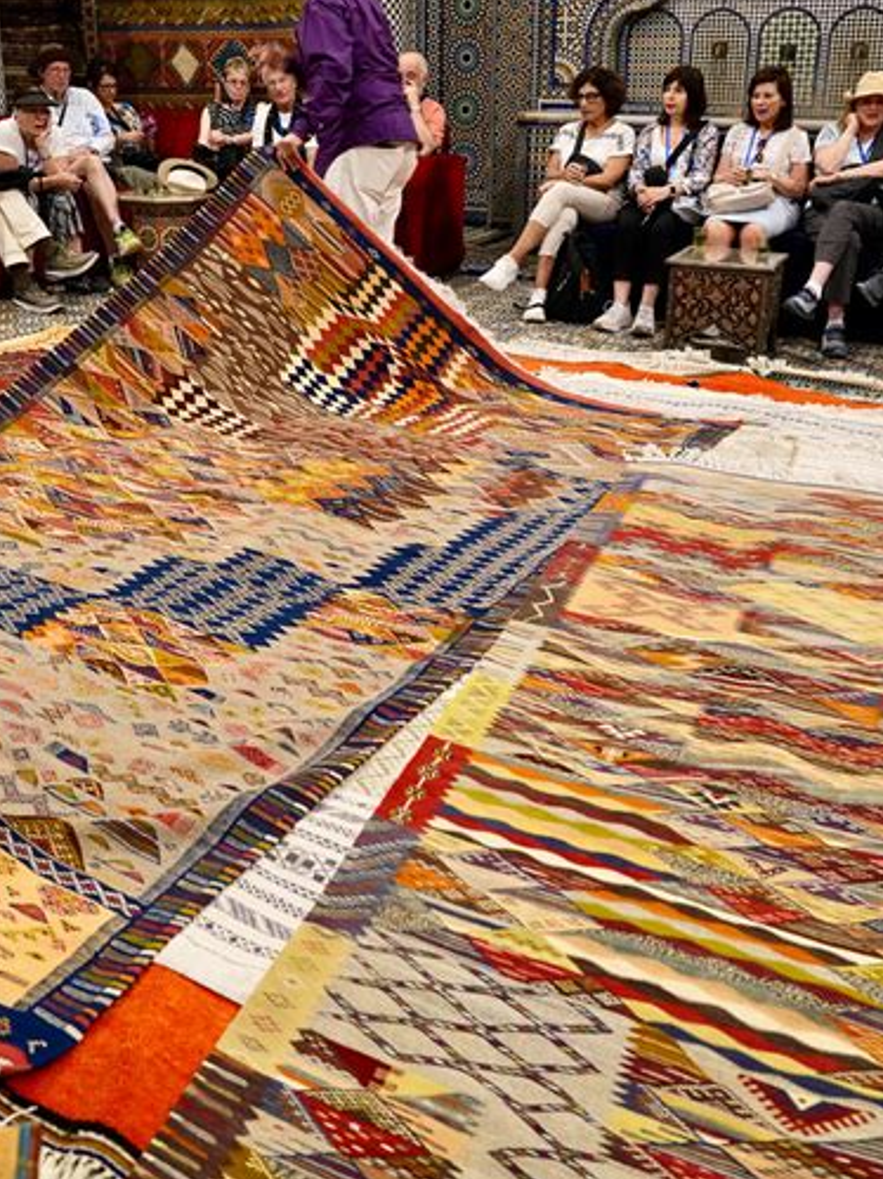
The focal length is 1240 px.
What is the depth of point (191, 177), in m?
6.000
